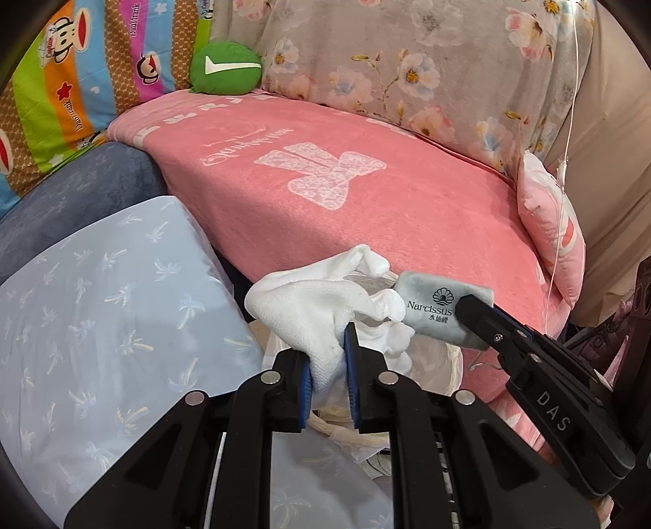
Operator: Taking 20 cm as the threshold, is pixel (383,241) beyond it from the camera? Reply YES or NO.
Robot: YES
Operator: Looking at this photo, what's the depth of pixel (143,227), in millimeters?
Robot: 352 mm
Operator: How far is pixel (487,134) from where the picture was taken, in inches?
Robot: 25.7 in
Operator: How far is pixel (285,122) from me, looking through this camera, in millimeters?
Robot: 662 mm
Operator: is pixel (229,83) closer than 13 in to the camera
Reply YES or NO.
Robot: NO
